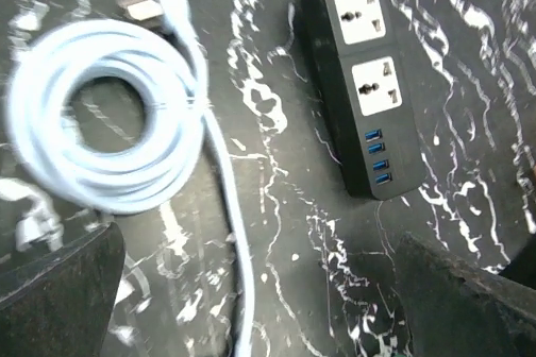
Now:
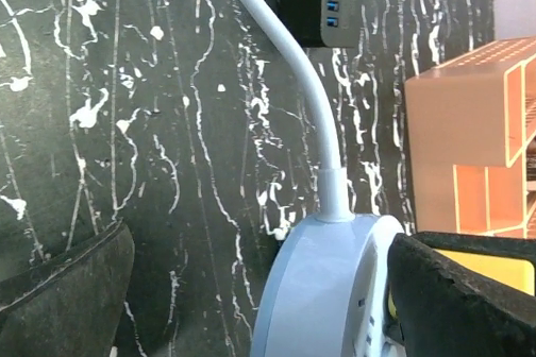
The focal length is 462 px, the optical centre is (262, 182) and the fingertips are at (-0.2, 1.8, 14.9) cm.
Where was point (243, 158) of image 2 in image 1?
[327, 305]
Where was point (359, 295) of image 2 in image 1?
out of view
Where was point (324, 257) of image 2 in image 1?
out of view
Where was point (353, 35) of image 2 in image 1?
[413, 178]
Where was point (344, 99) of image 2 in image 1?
[441, 217]
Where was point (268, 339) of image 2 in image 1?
out of view
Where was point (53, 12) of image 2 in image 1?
[156, 255]
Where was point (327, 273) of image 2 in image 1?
out of view
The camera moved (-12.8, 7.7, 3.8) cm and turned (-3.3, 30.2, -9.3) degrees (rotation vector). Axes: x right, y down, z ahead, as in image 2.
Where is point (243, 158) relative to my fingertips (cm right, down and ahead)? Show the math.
In image 1: (327, 305)
Lens distortion: small
Corrected for the turn = (327, 305) rotated by (3.3, -30.2, 9.3) degrees = (55, 273)
Disparity in x = 55 - 243 = -188 px
Pixels from centre = 55 - 262 = -207 px
Depth = (focal length · move right - pixels from centre · move ahead) / disparity = (462 · (-12.8) - (-207) · 3.8) / (-188) = (-5913.6 - (-786.6)) / (-188) = -5127 / (-188) = 27.3 cm
Right of the camera = (x - centre x) · depth / focal length = (243 - 262) · 27.3 / 462 = -1.1 cm
Down from the camera = (y - centre y) · depth / focal length = (158 - 182) · 27.3 / 462 = -1.4 cm
From the fingertips = (right, down, depth) - fingertips = (-1.1, -1.4, 27.3) - (-0.2, 1.8, 14.9) = (-0.9, -3.2, 12.4) cm
Between the fingers? no
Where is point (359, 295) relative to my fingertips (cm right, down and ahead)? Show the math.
In image 1: out of view, so can't triangulate
Estimated depth ≈ 13.6 cm
Right of the camera = (x - centre x) · depth / focal length = (359 - 262) · 13.6 / 462 = 2.9 cm
Down from the camera = (y - centre y) · depth / focal length = (295 - 182) · 13.6 / 462 = 3.3 cm
From the fingertips = (right, down, depth) - fingertips = (2.9, 3.3, 13.6) - (-0.2, 1.8, 14.9) = (3.1, 1.5, -1.3) cm
Between the fingers? maybe
